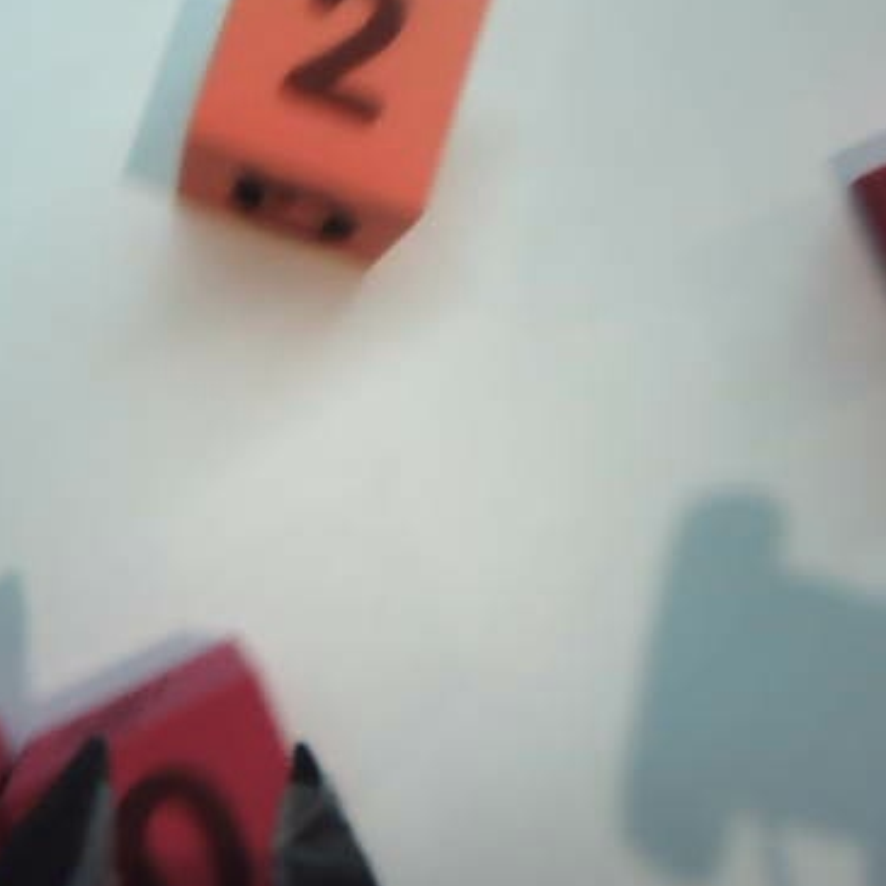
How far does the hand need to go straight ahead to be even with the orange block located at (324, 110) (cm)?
Roughly 15 centimeters ahead of the tips.

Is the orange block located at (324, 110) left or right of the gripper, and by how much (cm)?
I'd say 1 centimeter to the right.

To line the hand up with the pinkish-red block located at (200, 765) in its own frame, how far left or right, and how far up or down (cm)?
Move the gripper 1 centimeter to the left and 9 centimeters down.

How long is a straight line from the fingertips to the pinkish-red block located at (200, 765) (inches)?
Around 4 inches, I'd say.

